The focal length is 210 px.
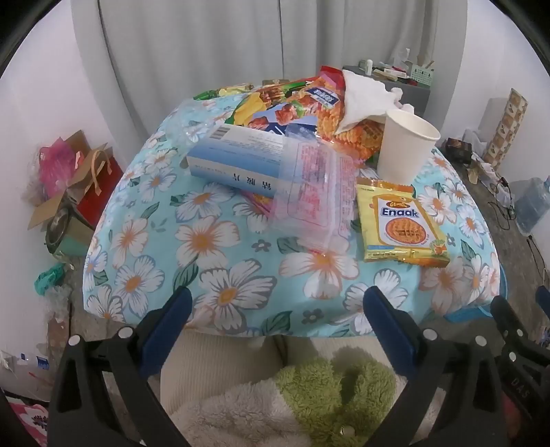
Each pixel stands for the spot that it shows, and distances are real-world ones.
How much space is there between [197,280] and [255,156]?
0.436ft

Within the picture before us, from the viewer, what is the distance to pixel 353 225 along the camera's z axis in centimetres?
18.8

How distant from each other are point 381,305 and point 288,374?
0.414 ft

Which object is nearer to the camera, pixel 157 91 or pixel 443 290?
pixel 443 290

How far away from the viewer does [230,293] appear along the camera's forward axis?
0.534ft

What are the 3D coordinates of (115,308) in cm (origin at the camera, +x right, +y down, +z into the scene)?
(-16.5, 8.0, 16.2)

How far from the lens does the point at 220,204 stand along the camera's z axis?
223mm

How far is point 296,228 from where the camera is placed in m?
0.171

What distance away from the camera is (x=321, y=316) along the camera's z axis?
150 millimetres

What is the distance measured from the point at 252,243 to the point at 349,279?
0.294ft

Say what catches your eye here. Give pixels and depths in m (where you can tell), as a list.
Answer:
- floral cloth [220,289]: 0.166 m
- white tissue [367,93]: 0.227 m
- blue-white box [237,161]: 0.206 m
- yellow Enaak wrapper [400,225]: 0.172 m
- white paper cup [405,146]: 0.177 m
- clear plastic bag [316,192]

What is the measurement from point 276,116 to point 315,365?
0.954ft

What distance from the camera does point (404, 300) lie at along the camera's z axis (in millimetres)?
147

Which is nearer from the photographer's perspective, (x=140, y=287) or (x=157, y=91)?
(x=140, y=287)

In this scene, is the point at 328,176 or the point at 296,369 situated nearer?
the point at 296,369

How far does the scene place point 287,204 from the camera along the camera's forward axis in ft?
0.577

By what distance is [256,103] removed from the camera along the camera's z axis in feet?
0.896

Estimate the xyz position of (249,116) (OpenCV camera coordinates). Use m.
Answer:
(-0.037, -0.164, 0.269)
